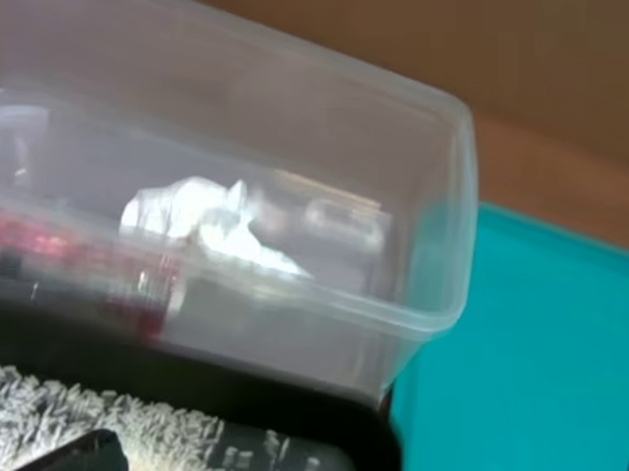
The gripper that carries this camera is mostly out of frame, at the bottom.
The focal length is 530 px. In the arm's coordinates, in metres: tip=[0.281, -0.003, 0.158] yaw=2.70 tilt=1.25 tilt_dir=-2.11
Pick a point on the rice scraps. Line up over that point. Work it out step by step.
Rice scraps: at (7, 444)
Going straight down, the gripper lands: below the image
Error right in the image ≈ -0.115 m
Error up in the image ≈ 0.060 m
Image right, in the arm's axes = (cos(yaw), sin(yaw)) = (cos(2.70), sin(2.70)) = (-0.904, 0.427)
Image up, in the arm's axes = (-sin(yaw), cos(yaw)) = (-0.427, -0.904)
Move = error right · image right + error up · image up = -0.115 · (-0.904, 0.427) + 0.060 · (-0.427, -0.904) = (0.078, -0.103) m
Goal = tip + move = (0.281, -0.003) + (0.078, -0.103) = (0.359, -0.106) m
Distance to move = √(0.078² + (-0.103)²) = 0.129 m
Lined up before moving (within 0.02 m)? 0.129 ≥ 0.02, so no
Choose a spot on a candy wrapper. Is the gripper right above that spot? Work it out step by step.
Candy wrapper: at (23, 242)
Going straight down, the gripper lands: below the image
Error right in the image ≈ -0.126 m
Error up in the image ≈ 0.119 m
Image right, in the arm's axes = (cos(yaw), sin(yaw)) = (cos(2.70), sin(2.70)) = (-0.904, 0.427)
Image up, in the arm's axes = (-sin(yaw), cos(yaw)) = (-0.427, -0.904)
Move = error right · image right + error up · image up = -0.126 · (-0.904, 0.427) + 0.119 · (-0.427, -0.904) = (0.063, -0.161) m
Goal = tip + move = (0.281, -0.003) + (0.063, -0.161) = (0.344, -0.164) m
Distance to move = √(0.063² + (-0.161)²) = 0.173 m
Lined up (within 0.02 m)? 0.173 ≥ 0.02, so no
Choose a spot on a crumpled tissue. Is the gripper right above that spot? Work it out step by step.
Crumpled tissue: at (208, 216)
Going straight down, the gripper lands: below the image
Error right in the image ≈ -0.061 m
Error up in the image ≈ 0.174 m
Image right, in the arm's axes = (cos(yaw), sin(yaw)) = (cos(2.70), sin(2.70)) = (-0.904, 0.427)
Image up, in the arm's axes = (-sin(yaw), cos(yaw)) = (-0.427, -0.904)
Move = error right · image right + error up · image up = -0.061 · (-0.904, 0.427) + 0.174 · (-0.427, -0.904) = (-0.019, -0.183) m
Goal = tip + move = (0.281, -0.003) + (-0.019, -0.183) = (0.262, -0.186) m
Distance to move = √((-0.019)² + (-0.183)²) = 0.184 m
Lined up (within 0.02 m)? 0.184 ≥ 0.02, so no
